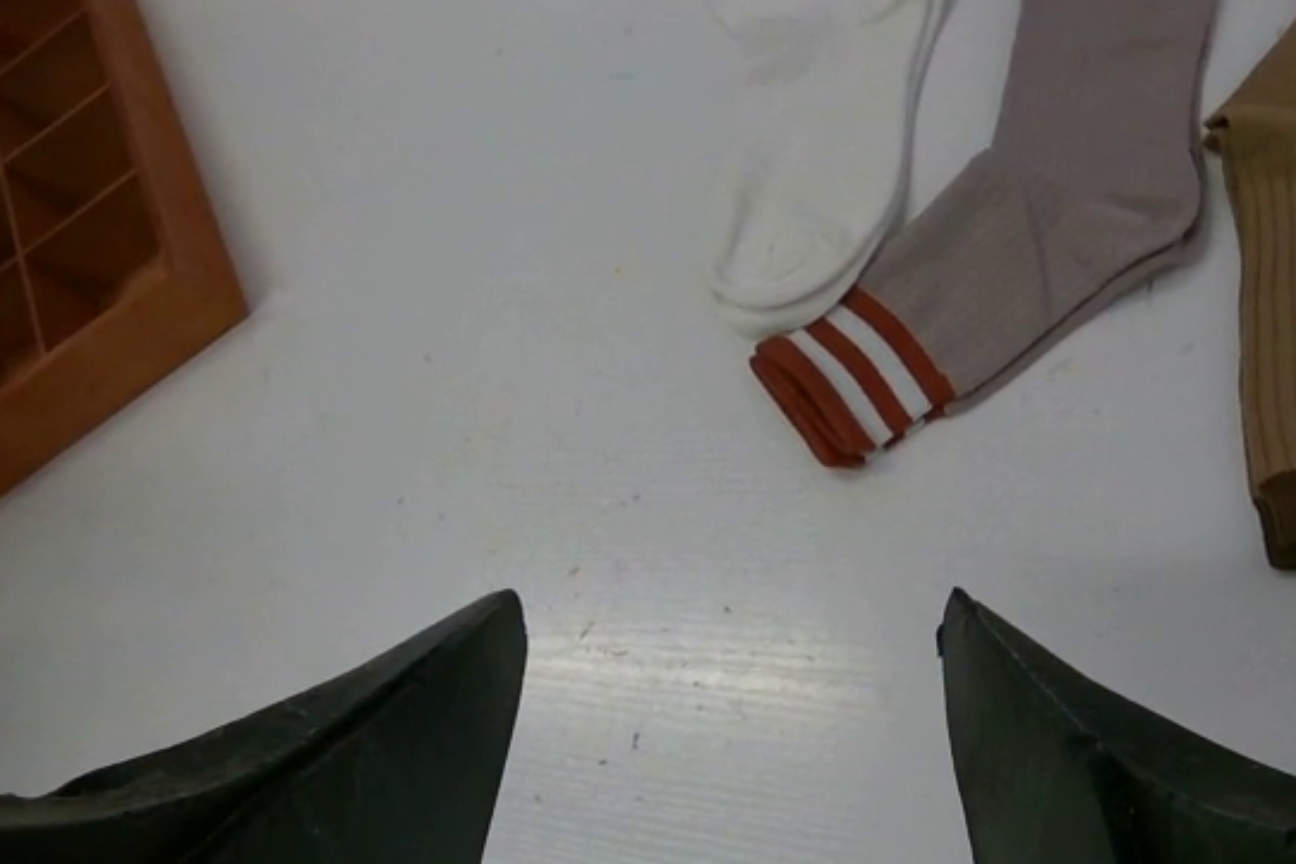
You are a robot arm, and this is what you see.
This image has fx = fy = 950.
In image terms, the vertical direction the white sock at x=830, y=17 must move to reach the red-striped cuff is down.
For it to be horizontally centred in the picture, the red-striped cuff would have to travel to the left.
